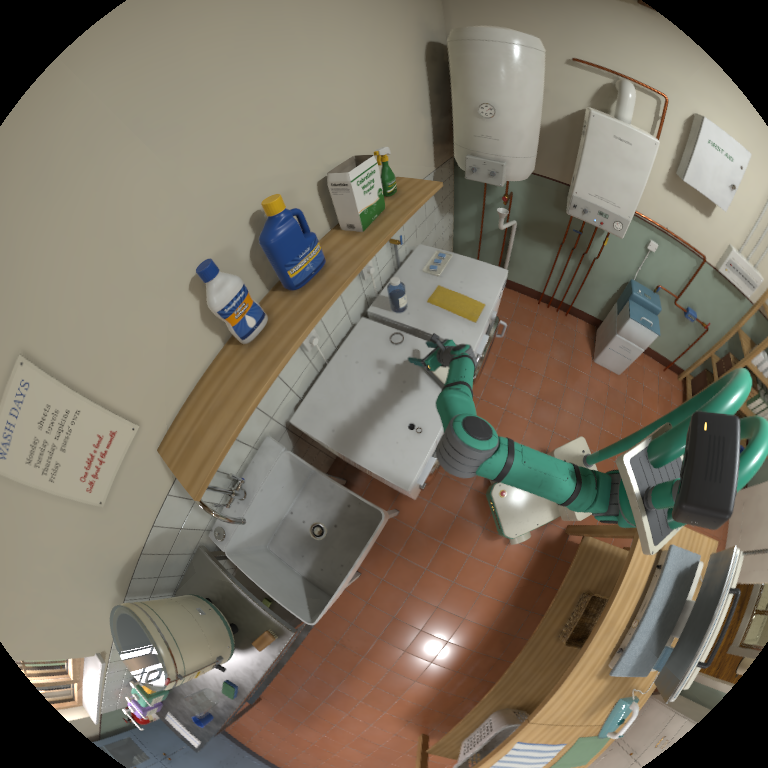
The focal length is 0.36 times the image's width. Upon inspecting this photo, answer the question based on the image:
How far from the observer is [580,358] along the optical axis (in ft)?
6.353

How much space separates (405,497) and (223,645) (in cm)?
137.0

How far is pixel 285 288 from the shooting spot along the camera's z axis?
2.651 feet

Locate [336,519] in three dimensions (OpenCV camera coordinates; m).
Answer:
(-0.224, 0.640, 1.198)

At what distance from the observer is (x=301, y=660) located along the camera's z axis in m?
1.221

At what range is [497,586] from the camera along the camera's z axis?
134.5 cm

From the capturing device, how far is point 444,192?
163.4 centimetres

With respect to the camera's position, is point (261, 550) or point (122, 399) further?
point (261, 550)

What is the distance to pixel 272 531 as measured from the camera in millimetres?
1174

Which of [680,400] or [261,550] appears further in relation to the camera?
[680,400]

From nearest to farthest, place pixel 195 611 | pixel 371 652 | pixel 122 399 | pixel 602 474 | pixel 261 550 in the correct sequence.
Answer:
pixel 602 474, pixel 122 399, pixel 195 611, pixel 261 550, pixel 371 652

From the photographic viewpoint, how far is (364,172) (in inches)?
28.93

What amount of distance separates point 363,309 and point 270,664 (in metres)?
1.722

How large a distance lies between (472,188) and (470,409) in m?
1.946

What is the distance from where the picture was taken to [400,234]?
1394 millimetres

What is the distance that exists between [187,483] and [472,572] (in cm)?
165.6

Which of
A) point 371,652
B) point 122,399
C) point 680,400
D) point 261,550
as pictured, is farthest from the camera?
point 680,400

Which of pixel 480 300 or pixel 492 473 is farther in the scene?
pixel 480 300

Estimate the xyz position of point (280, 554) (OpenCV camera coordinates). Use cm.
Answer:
(-51.5, 84.9, 114.2)

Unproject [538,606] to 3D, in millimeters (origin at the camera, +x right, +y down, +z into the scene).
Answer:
(1015, 1461, 1214)

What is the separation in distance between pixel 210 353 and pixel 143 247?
1.246ft

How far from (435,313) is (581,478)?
0.980 meters

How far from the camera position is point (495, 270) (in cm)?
134.5
